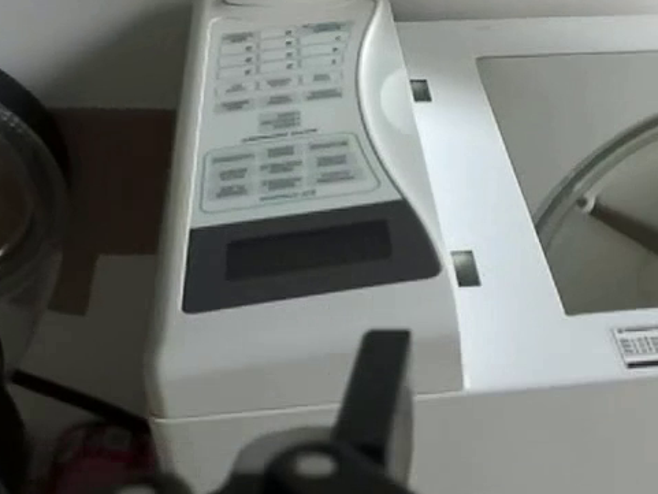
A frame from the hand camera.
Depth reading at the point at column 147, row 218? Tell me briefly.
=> The depth is 65.7 cm.
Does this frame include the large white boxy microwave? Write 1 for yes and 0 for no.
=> 1
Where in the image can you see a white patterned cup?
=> I don't see any white patterned cup in this image.
